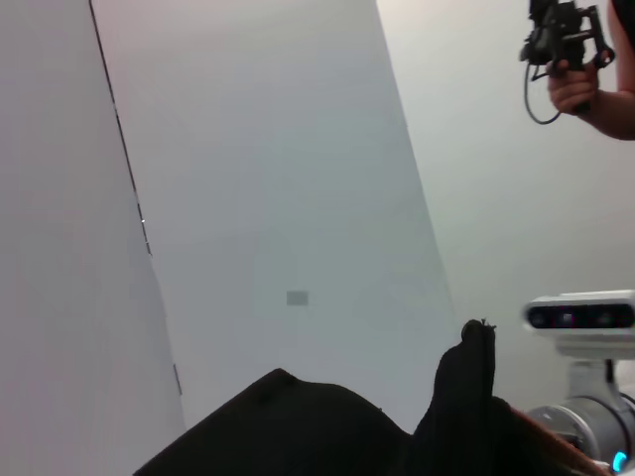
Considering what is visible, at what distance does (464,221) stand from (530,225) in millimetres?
174

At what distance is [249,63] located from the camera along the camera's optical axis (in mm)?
837

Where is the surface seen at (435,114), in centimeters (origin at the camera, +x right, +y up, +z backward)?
(33.9, 34.6, -165.9)

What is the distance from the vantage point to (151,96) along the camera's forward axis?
85.4 centimetres

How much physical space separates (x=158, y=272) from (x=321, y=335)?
250 millimetres

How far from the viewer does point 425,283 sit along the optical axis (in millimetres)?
819

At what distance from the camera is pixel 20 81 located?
0.679 meters

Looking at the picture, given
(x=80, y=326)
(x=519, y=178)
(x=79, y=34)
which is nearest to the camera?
(x=80, y=326)

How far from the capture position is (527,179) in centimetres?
152.7

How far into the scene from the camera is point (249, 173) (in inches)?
33.10

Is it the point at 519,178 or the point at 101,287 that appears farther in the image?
the point at 519,178

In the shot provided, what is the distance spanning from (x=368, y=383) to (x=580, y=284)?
0.842 metres

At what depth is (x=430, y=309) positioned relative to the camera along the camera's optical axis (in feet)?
2.687

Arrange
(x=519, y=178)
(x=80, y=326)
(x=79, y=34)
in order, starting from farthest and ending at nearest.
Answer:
1. (x=519, y=178)
2. (x=79, y=34)
3. (x=80, y=326)

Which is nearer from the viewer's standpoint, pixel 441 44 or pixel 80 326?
pixel 80 326

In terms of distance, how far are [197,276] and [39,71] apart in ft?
1.070

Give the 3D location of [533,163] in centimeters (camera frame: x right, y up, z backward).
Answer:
(55.5, 19.4, -152.0)

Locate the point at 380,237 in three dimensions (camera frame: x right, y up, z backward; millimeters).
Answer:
(95, 4, -823)

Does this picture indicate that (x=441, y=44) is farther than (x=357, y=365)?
Yes

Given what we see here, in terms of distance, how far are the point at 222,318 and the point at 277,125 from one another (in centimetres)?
28.2

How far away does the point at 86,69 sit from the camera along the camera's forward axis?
0.818 meters

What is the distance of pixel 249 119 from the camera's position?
839 mm

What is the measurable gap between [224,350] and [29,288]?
30.5 cm
